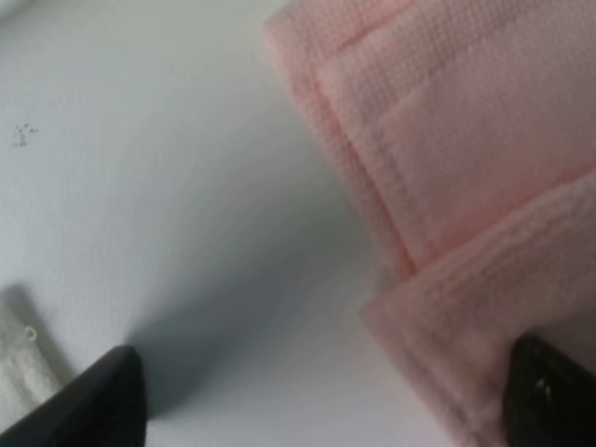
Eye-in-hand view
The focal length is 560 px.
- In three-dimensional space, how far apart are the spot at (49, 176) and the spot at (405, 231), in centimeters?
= 7.0
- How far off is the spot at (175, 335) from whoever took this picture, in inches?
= 4.7
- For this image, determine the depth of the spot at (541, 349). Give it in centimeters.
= 10.0
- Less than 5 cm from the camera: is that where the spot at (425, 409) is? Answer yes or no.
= no
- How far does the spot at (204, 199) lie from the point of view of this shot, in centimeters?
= 11.4
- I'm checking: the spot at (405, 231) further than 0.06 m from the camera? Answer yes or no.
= yes
